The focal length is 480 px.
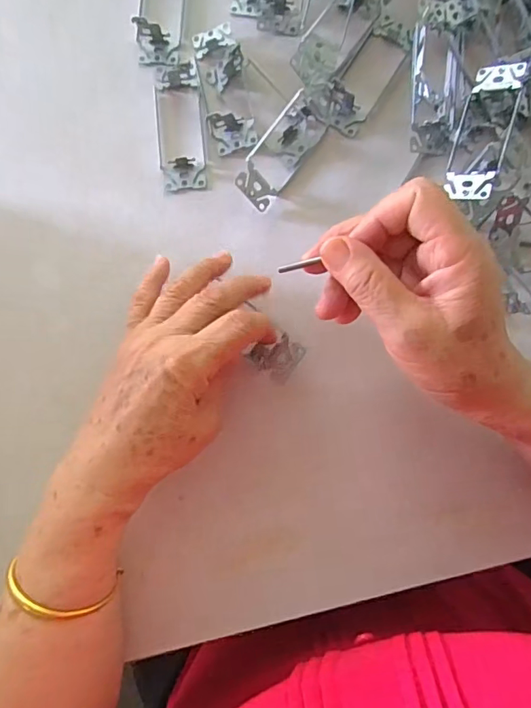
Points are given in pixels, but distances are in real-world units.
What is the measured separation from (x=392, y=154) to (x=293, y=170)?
0.077 m

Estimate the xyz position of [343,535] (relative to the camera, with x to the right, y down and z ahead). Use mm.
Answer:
(55, 128, 339)

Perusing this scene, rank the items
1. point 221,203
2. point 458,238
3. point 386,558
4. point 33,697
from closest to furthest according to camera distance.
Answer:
point 458,238 < point 33,697 < point 386,558 < point 221,203

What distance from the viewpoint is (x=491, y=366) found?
0.255 metres

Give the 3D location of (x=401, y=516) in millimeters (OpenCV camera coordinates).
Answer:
(96, 114, 339)

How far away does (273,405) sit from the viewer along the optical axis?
1.144 feet

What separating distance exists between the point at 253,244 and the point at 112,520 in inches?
8.50

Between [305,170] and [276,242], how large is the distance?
0.211ft

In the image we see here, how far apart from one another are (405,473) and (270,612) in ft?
0.452

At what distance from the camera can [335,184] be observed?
37.7 centimetres

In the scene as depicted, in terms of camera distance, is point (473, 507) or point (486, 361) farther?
point (473, 507)

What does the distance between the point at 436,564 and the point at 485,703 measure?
114 mm

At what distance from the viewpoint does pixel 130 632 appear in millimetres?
336

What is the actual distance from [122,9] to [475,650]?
51.5 centimetres

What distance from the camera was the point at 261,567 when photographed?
34.7cm

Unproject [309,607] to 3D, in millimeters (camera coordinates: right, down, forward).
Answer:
(31, 179, 342)

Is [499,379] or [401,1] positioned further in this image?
[401,1]

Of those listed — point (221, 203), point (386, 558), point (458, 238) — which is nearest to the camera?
point (458, 238)

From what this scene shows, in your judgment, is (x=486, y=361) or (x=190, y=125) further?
(x=190, y=125)

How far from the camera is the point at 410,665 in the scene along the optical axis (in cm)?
24.9

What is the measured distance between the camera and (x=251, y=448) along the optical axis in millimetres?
349

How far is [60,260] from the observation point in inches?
14.61

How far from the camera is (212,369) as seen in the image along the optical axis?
0.945 ft
